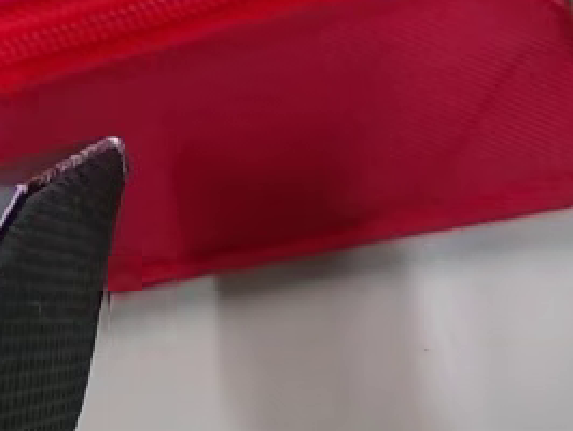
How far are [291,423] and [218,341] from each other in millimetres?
14

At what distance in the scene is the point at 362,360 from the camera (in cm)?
10.9

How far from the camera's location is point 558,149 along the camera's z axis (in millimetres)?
102

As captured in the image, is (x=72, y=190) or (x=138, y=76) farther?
(x=138, y=76)

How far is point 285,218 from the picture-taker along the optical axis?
0.114 meters

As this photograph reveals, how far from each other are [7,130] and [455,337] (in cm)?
6.7

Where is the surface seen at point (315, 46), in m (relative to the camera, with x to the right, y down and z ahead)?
(0.004, -0.022, 0.109)

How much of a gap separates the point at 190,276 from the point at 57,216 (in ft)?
0.127

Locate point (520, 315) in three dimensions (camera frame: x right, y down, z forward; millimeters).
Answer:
(29, 12, 104)

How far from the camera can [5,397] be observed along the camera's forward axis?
0.230 ft

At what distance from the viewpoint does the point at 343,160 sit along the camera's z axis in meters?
0.110

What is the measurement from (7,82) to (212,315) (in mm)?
44

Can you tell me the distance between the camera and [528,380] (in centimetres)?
10.3

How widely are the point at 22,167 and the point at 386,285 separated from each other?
0.157 feet

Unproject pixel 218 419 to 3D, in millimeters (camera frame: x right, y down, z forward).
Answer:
(-9, 26, 113)

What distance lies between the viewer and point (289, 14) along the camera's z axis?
10.9 cm

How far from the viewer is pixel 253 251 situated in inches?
4.53

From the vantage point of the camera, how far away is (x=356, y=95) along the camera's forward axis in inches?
4.28
